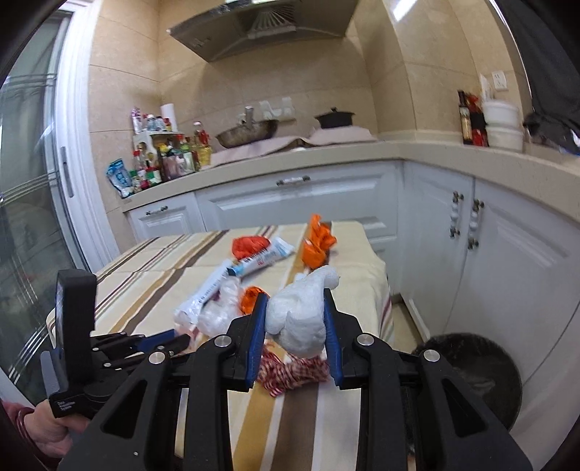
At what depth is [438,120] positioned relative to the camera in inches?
26.91

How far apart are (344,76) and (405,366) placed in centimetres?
144.4

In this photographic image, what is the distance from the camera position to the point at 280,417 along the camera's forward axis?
0.144 metres

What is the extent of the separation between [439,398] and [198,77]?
1.624 m

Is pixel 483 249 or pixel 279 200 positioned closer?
pixel 483 249

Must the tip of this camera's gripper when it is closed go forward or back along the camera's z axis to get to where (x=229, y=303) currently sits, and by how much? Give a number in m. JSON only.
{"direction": "forward", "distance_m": 0.120}

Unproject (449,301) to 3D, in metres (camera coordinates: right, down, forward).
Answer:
(0.459, 0.170, 0.522)

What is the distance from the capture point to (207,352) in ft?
0.226

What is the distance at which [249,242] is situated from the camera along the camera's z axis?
0.406 metres

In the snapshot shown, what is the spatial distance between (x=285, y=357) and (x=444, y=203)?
56.3cm

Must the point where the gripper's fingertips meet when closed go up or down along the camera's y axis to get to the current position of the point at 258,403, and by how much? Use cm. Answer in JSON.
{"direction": "down", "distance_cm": 10.5}

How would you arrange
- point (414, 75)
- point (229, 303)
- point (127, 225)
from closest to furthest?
point (229, 303), point (414, 75), point (127, 225)

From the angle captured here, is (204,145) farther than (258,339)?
Yes

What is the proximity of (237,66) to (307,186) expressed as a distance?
39.15 inches

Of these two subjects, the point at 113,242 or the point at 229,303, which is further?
the point at 113,242

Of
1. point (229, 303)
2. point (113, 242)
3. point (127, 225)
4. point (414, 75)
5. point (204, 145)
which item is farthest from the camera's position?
point (204, 145)

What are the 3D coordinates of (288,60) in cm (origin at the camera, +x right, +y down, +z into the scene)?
(-2.6, -109.6, 99.8)

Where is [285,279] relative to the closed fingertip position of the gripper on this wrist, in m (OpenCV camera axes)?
(-0.012, 0.018, 0.214)

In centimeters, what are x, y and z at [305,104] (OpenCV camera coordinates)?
(7.2, -81.0, 111.7)

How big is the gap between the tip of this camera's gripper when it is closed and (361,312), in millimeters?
149

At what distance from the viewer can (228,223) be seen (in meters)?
0.847

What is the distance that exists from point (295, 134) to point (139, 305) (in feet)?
3.886

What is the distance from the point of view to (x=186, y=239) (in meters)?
0.615

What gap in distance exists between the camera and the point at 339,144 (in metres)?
0.738

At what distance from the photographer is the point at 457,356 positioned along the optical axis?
0.329 meters

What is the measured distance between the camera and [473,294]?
15.71 inches

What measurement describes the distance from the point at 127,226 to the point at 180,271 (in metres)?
0.701
